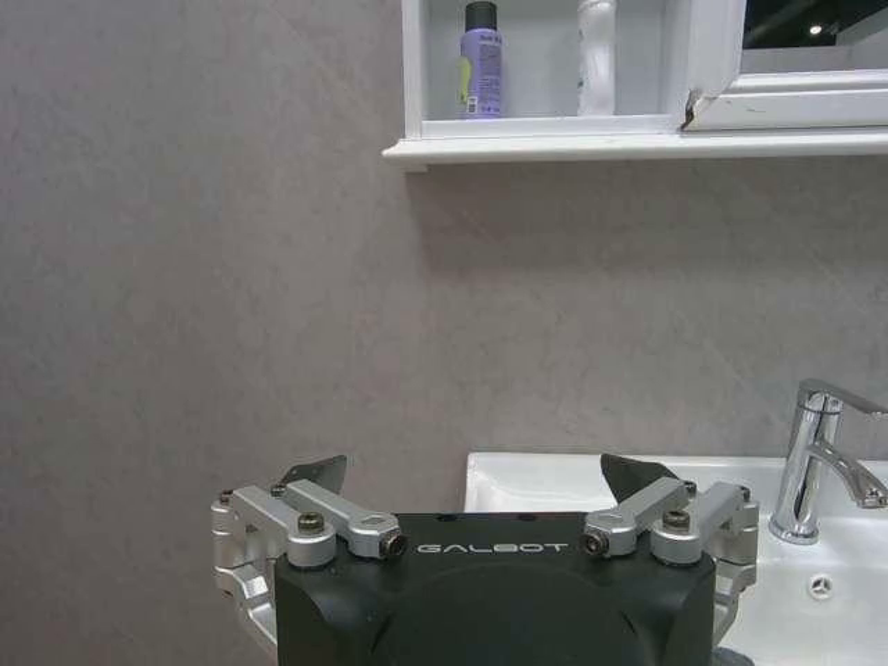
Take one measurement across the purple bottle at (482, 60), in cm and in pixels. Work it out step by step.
Real size ≈ 4.4 cm
Endpoints: (459, 60), (501, 60)
Size in pixels = 501 - 459 = 42 px
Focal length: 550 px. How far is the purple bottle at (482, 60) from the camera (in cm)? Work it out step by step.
Depth = focal length * real size / size in pixels = 550 * 4.4 / 42 = 57.6 cm
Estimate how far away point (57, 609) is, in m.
0.870
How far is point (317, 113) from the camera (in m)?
0.667
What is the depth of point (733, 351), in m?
0.683
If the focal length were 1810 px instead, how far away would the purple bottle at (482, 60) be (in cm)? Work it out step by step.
Depth = focal length * real size / size in pixels = 1810 * 4.4 / 42 = 189.6 cm
